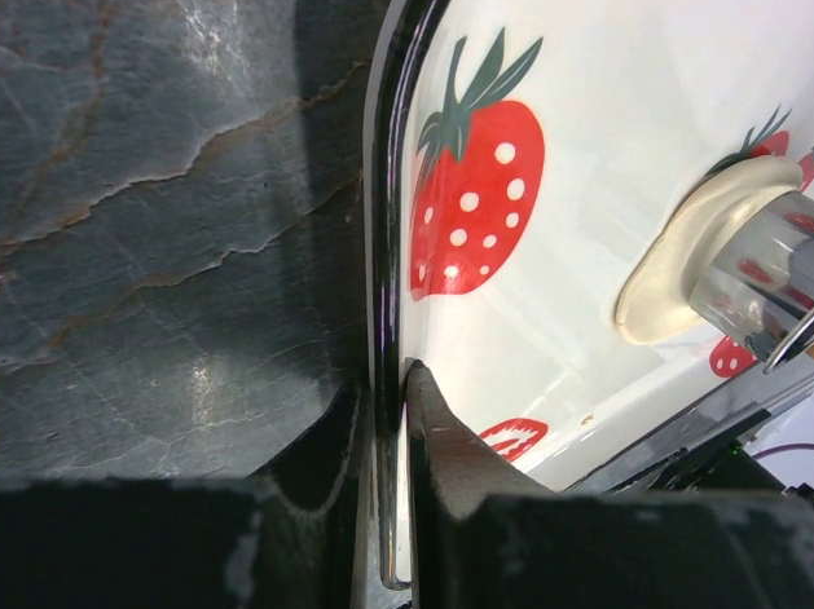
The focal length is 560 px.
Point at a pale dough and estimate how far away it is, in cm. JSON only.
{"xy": [652, 317], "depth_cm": 22.0}
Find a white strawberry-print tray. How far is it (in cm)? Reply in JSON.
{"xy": [611, 91], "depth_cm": 12.9}
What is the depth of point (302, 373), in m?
0.14
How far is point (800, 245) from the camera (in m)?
0.19
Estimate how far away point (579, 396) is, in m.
0.24
